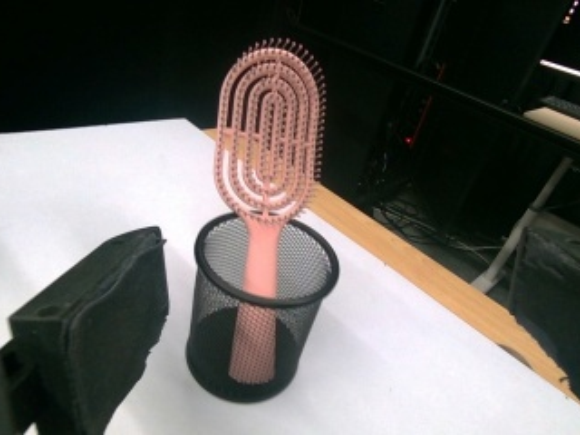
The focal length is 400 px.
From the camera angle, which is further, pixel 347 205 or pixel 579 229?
pixel 579 229

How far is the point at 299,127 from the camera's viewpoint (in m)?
0.280

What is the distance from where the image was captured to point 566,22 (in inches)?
48.58

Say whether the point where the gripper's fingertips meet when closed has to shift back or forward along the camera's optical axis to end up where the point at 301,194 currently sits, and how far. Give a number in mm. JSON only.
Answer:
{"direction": "forward", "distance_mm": 167}

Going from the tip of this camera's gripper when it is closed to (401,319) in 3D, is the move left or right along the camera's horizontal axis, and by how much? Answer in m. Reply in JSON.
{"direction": "right", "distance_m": 0.091}

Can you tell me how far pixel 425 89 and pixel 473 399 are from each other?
0.922 m

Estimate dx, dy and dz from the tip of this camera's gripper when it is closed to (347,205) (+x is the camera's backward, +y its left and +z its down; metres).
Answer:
(-0.453, -0.069, -0.023)

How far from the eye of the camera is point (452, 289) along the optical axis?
0.457 m

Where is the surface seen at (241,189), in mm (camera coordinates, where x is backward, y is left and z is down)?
(-273, 33, -19)

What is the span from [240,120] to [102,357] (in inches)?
9.11

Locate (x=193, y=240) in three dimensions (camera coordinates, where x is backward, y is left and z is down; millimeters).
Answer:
(-394, 95, 22)

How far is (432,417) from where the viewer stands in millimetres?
286

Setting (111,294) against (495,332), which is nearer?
(111,294)

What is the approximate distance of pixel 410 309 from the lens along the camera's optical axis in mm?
381

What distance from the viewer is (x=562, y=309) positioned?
0.073m

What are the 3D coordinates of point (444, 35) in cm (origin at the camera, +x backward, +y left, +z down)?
(-164.6, -66.2, -77.8)

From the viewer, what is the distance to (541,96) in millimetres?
1368

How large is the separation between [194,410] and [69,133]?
1.325 feet

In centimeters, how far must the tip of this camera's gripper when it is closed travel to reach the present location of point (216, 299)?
13.2

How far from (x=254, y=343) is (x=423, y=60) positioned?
1.711 metres

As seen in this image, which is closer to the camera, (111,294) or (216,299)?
(111,294)

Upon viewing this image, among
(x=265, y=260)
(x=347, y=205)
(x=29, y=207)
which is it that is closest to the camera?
(x=265, y=260)

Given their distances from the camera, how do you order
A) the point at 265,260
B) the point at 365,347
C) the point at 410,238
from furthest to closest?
the point at 410,238
the point at 365,347
the point at 265,260

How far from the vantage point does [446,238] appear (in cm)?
182.6

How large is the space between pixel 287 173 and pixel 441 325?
0.219 metres

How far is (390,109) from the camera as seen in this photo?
1613 millimetres

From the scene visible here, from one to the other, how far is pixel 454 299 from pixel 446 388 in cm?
15.0
